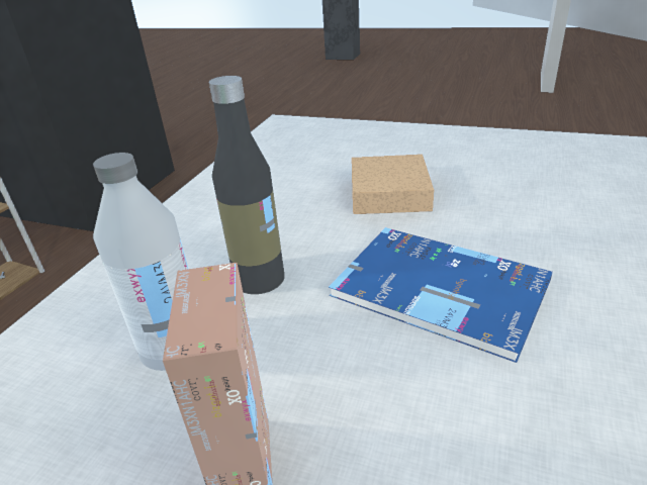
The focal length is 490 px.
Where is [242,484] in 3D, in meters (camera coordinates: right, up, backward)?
(-0.054, -0.160, -0.326)

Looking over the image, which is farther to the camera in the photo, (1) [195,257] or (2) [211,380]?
(1) [195,257]

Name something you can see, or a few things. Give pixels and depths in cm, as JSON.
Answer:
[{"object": "box", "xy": [391, 184], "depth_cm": 68.6}, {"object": "bottle", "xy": [137, 254], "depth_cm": 40.0}]

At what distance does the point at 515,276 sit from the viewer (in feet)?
1.758

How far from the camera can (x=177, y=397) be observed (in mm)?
273

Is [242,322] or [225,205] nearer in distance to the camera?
[242,322]

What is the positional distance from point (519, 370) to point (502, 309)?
2.70 inches

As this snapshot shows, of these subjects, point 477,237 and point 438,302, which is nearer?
point 438,302

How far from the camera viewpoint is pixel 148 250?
402 millimetres

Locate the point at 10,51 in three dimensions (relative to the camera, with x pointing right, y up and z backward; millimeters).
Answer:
(-983, 602, -1554)

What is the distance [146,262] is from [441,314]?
28.3 cm

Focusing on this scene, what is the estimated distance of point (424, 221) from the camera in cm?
66.5

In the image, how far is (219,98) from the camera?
0.452 metres

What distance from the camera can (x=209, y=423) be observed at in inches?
11.38

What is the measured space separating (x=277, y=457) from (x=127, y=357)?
19.6cm

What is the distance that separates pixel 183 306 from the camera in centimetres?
29.1

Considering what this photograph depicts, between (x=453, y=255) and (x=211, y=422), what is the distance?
0.371 m

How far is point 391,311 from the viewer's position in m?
0.509
